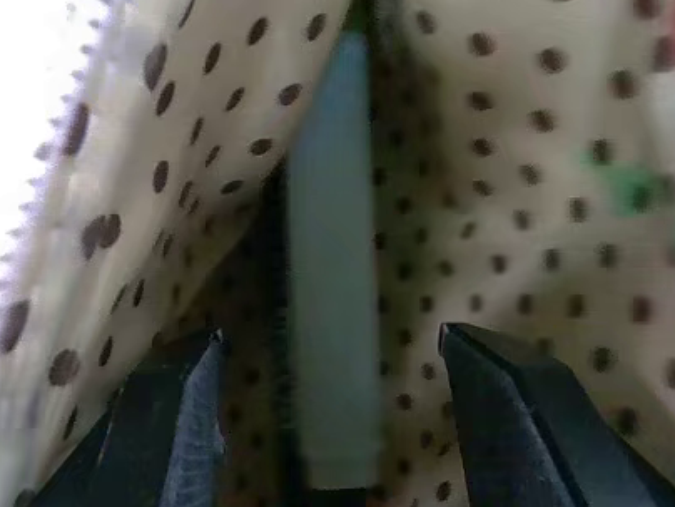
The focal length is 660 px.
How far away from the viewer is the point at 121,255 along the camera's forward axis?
0.072 meters

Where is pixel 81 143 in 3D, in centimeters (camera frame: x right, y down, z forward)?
(-2.4, -1.0, 6.1)

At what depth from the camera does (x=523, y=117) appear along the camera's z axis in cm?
10.6

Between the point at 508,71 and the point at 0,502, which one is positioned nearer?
the point at 0,502

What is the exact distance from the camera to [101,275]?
6.9cm

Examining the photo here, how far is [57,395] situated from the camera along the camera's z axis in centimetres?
6.7

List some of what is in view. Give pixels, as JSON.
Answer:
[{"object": "marker", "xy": [329, 228]}]

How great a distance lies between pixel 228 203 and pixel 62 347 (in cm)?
5.2

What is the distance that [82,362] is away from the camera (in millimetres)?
71

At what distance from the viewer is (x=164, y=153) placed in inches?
2.96

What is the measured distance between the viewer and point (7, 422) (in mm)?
61

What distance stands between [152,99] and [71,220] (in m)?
0.015

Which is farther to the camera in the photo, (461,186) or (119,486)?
(461,186)

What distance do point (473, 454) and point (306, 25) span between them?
2.59 inches

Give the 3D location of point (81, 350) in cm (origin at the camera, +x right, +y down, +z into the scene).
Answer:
(-2.8, 1.1, 7.0)

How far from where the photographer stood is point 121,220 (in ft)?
0.227

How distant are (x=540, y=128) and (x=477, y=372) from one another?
0.041 meters
